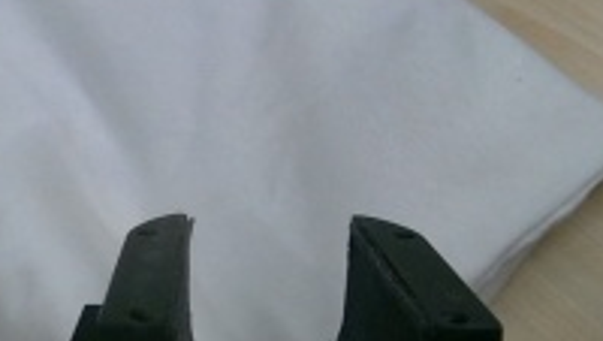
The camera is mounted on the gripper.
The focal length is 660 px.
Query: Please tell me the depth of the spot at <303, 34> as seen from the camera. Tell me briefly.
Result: 20.5 cm, roughly.
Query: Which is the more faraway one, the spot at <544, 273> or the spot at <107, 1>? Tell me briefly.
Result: The spot at <107, 1>, it's more distant.
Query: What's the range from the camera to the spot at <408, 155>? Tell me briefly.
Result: It's about 18.2 cm away.
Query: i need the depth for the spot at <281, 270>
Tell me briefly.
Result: Roughly 16.1 cm from the viewpoint.
